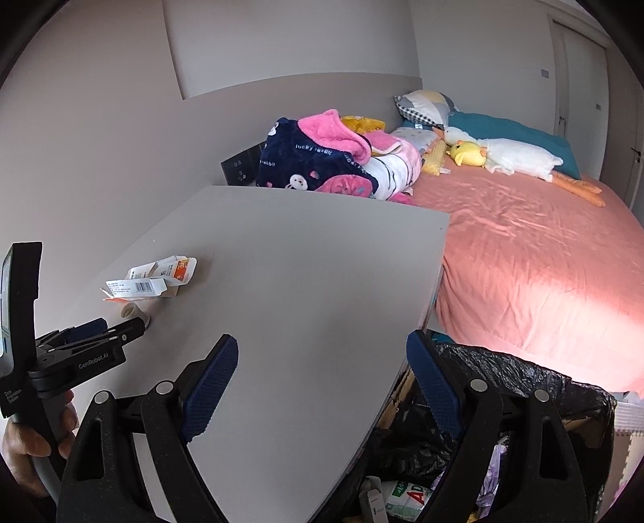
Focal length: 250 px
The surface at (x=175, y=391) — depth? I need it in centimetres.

Roughly 6.7 cm from the viewpoint.

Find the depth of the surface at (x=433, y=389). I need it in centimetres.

Roughly 8.3 cm.

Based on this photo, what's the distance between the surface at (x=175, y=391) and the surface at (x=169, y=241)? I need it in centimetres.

Around 35.5 cm, point to point.

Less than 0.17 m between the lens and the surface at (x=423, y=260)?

No

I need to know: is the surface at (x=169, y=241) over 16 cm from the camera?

Yes

